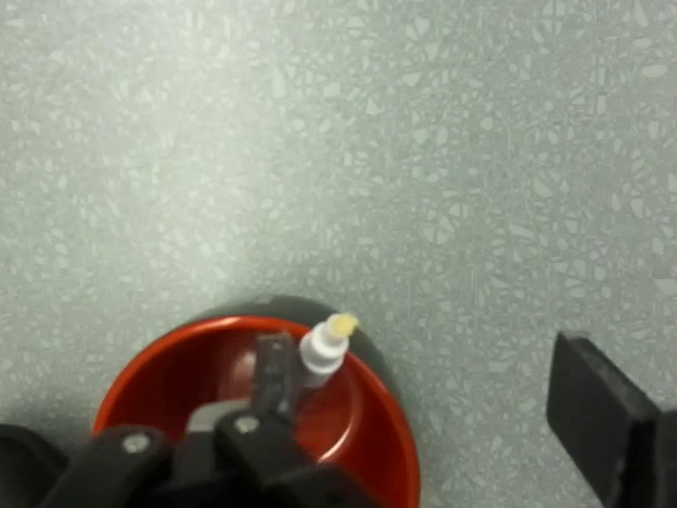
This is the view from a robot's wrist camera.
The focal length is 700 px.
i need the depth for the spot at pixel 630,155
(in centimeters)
~25.1 cm.
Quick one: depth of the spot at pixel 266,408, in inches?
~5.0 in.
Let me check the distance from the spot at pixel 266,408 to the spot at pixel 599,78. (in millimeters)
~181 mm.
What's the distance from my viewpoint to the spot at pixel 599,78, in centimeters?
~24.9 cm.
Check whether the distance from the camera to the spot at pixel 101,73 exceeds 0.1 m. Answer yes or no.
Yes.
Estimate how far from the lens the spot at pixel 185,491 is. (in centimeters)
~11.0 cm.
